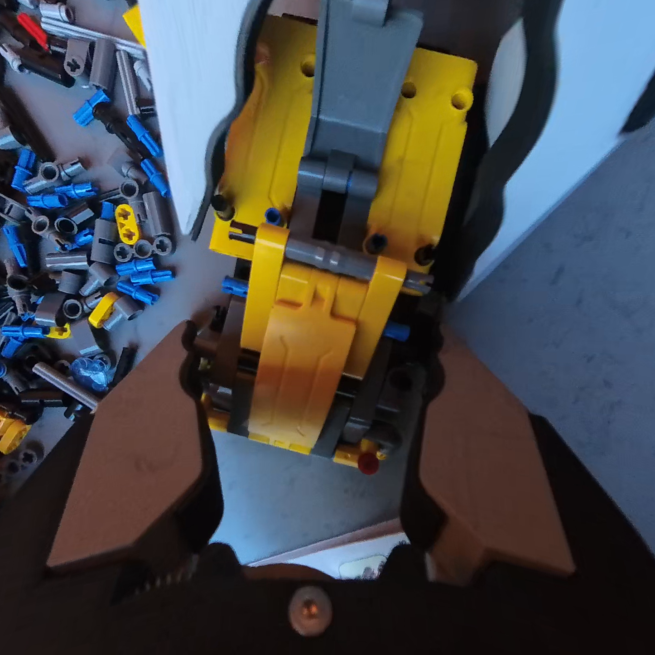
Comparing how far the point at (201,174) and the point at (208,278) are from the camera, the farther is the point at (208,278).
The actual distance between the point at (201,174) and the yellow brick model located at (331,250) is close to 41 millimetres.
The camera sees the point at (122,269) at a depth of 143 millimetres.
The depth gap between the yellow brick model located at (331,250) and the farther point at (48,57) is 43 millimetres.
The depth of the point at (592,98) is 84 millimetres.
